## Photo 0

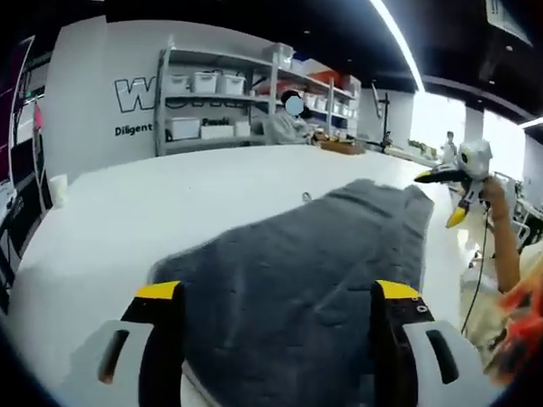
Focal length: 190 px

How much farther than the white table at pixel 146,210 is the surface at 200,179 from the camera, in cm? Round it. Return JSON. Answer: {"value_cm": 20}
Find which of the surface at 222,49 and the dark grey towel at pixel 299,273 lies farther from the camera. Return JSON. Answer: {"value": "surface at 222,49"}
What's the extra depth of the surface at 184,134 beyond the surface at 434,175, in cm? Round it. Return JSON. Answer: {"value_cm": 177}
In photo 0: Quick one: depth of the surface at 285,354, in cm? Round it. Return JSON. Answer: {"value_cm": 12}
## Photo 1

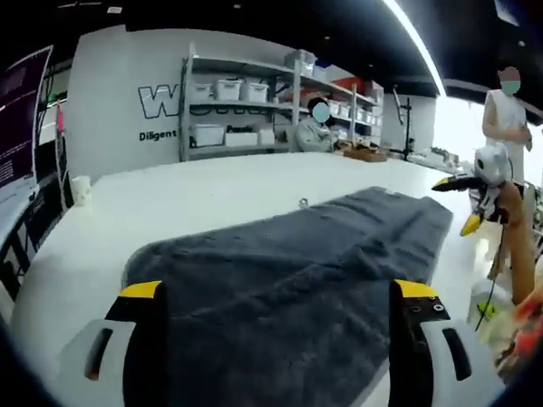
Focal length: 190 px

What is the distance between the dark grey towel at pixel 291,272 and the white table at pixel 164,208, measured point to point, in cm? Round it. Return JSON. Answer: {"value_cm": 33}
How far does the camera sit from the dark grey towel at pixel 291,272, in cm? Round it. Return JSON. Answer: {"value_cm": 22}
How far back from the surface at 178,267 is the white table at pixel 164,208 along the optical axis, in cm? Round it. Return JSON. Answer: {"value_cm": 18}
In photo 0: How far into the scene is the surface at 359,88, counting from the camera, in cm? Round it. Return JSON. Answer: {"value_cm": 430}
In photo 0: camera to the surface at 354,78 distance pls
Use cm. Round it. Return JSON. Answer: {"value_cm": 413}
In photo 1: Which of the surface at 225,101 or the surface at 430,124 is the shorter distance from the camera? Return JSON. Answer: {"value": "surface at 225,101"}
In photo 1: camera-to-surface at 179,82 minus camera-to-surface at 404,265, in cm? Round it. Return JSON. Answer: {"value_cm": 181}
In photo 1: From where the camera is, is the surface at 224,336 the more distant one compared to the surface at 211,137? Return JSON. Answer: {"value": false}
